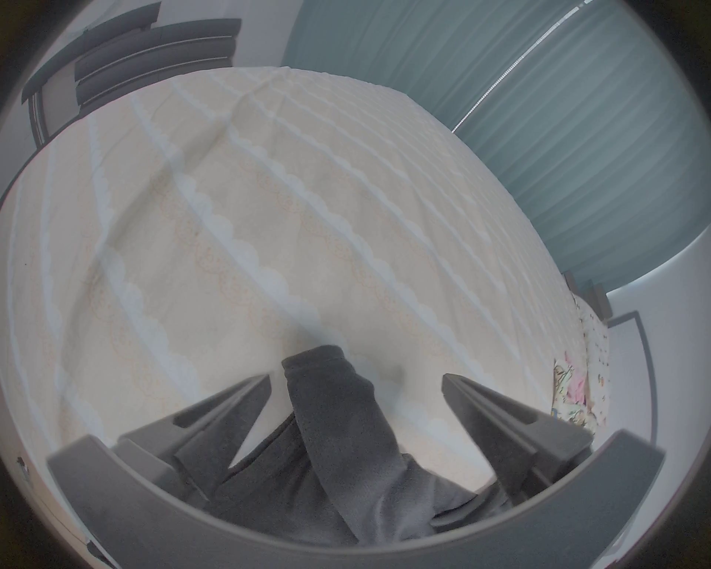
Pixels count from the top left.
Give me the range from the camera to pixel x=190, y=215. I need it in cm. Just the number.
10.9

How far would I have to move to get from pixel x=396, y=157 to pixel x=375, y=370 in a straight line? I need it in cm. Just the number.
30.3

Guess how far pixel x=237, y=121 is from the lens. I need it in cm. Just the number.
16.2

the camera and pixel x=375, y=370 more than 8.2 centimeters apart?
Yes

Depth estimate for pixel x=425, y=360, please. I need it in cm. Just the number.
14.8

